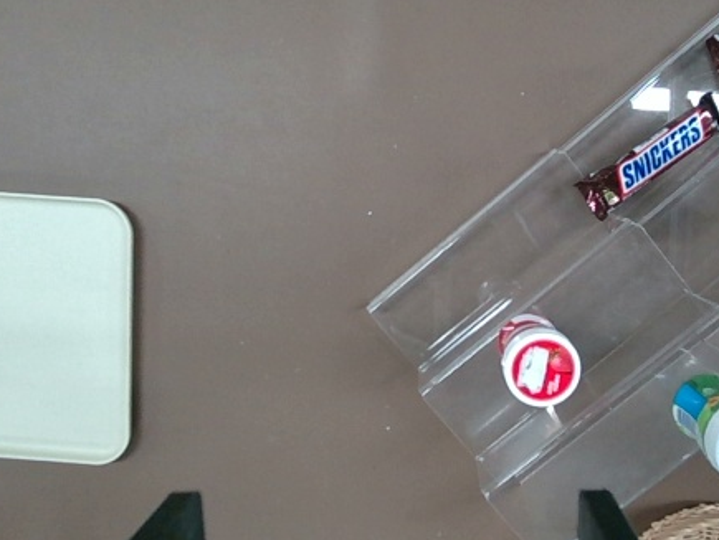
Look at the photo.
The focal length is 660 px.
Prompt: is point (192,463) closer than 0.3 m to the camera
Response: No.

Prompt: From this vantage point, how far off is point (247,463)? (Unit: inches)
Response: Roughly 25 in.

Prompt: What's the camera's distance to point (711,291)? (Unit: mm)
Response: Roughly 556 mm.

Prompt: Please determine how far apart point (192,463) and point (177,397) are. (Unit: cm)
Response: Roughly 7 cm.

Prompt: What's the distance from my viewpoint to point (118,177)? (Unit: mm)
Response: Roughly 629 mm.

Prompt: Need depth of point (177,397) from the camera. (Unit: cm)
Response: Roughly 65 cm.

